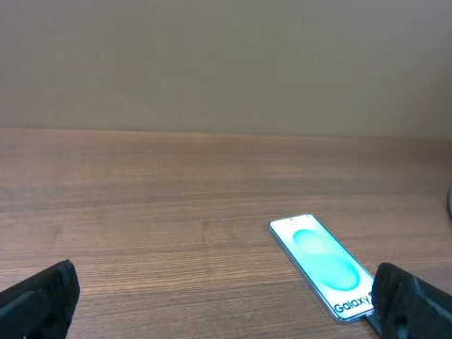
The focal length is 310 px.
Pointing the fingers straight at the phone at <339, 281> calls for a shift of 113 millimetres right and 169 millimetres down.
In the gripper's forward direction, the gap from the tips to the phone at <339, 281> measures 162 millimetres.
